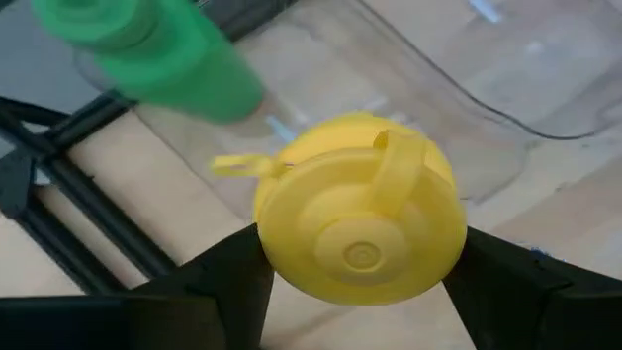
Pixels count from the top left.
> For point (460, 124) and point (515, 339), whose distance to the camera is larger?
point (460, 124)
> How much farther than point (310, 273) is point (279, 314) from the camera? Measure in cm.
20.5 centimetres
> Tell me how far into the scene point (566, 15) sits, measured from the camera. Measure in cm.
28.1 centimetres
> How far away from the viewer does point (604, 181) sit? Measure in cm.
27.8 centimetres
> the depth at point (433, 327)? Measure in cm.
28.1 centimetres
